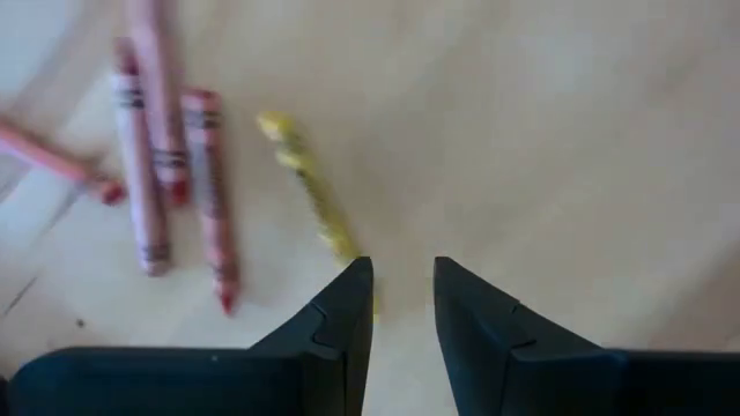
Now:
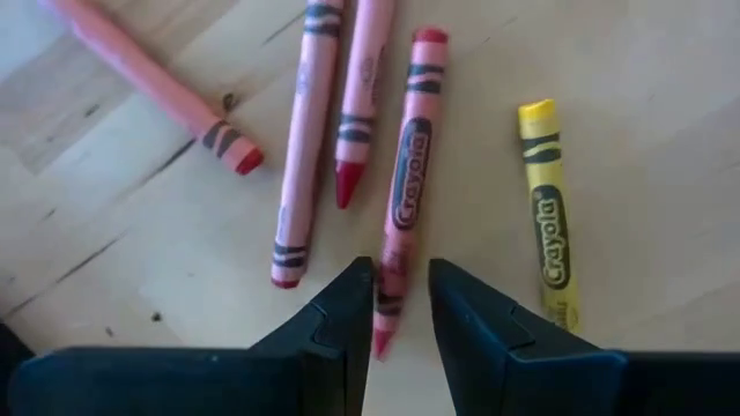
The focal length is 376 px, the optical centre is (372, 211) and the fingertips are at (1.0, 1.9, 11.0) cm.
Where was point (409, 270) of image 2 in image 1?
[233, 247]
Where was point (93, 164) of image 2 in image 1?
[13, 221]
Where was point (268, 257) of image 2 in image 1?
[138, 256]
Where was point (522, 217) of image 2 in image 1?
[294, 194]
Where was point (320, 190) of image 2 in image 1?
[162, 204]
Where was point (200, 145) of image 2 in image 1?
[80, 192]
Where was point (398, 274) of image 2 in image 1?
[221, 250]
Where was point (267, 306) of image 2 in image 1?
[148, 294]
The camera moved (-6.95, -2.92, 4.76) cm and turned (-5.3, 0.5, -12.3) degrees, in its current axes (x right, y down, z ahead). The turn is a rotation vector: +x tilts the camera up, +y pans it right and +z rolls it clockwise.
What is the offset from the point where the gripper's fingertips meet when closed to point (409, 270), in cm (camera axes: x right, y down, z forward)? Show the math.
Match in image 1: (233, 247)
Lens distortion: small
With the camera's turn undone = (233, 247) rotated by (5.3, -0.5, 12.3) degrees = (229, 182)
Parallax in x = 229 - 409 = -180 px
Pixels from centre = 229 - 372 = -143 px
Depth = (focal length · move right - pixels from centre · move ahead) / parallax = (376 · (-6.95) - (-143) · 4.76) / (-180) = (-2613.2 - (-680.68)) / (-180) = -1932.52 / (-180) = 10.7 cm
Right of the camera = (x - centre x) · depth / focal length = (409 - 372) · 10.7 / 376 = 1.1 cm
Down from the camera = (y - centre y) · depth / focal length = (270 - 211) · 10.7 / 376 = 1.7 cm
Offset = (right, down, depth) - fingertips = (1.1, 1.7, 10.7) - (1.0, 1.9, 11.0) = (0.1, -0.2, -0.3) cm
Between the fingers? yes
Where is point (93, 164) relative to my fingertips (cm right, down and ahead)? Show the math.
Match in image 1: (13, 221)
Lens distortion: small
With the camera's turn undone = (13, 221) rotated by (5.3, -0.5, 12.3) degrees = (13, 108)
Parallax in x = 13 - 93 = -80 px
Pixels from centre = 13 - 372 = -359 px
Depth = (focal length · move right - pixels from centre · move ahead) / parallax = (376 · (-6.95) - (-359) · 4.76) / (-80) = (-2613.2 - (-1708.84)) / (-80) = -904.36 / (-80) = 11.3 cm
Right of the camera = (x - centre x) · depth / focal length = (93 - 372) · 11.3 / 376 = -8.4 cm
Down from the camera = (y - centre y) · depth / focal length = (164 - 211) · 11.3 / 376 = -1.4 cm
Offset = (right, down, depth) - fingertips = (-8.4, -1.4, 11.3) - (1.0, 1.9, 11.0) = (-9.4, -3.3, 0.3) cm
Between the fingers? no
